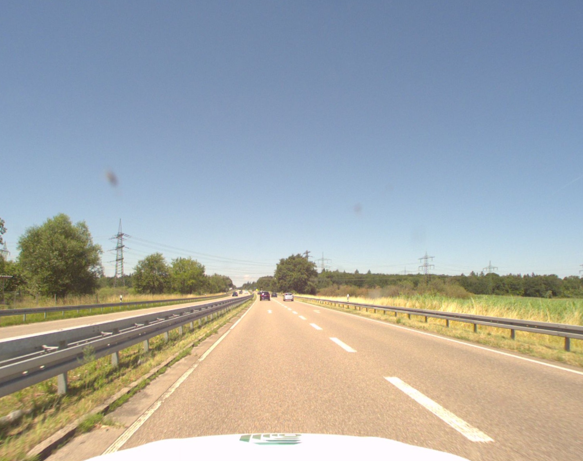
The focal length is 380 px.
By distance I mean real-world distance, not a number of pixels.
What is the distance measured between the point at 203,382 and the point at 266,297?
63634mm

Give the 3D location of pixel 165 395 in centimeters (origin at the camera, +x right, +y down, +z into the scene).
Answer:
(-189, 241, 523)

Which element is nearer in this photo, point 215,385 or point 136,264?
point 215,385

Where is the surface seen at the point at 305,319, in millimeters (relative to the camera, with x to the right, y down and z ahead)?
(748, 4919, 20756)

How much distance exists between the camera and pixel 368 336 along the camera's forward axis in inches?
509

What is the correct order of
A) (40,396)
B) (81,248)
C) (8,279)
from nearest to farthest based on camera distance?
(40,396), (81,248), (8,279)

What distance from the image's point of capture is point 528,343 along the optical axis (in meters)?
10.4

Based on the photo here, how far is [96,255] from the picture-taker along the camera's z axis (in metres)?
46.4

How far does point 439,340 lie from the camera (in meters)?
11.7

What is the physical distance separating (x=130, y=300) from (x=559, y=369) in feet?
132

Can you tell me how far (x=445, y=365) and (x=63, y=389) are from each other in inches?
278

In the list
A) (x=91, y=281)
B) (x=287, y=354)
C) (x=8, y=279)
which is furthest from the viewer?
(x=8, y=279)

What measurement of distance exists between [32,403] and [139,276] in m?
76.8

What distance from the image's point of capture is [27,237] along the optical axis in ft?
137

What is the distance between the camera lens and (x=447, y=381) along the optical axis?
20.8 feet

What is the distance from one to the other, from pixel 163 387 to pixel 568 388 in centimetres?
639

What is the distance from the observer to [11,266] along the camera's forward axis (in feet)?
183

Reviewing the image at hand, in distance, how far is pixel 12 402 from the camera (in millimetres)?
4564

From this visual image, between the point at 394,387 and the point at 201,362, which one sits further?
the point at 201,362

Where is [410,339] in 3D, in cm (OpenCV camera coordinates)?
(383, 349, 1222)

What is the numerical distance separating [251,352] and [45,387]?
16.0ft

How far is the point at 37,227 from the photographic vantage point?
42.4 meters

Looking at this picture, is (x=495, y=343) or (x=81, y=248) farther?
(x=81, y=248)
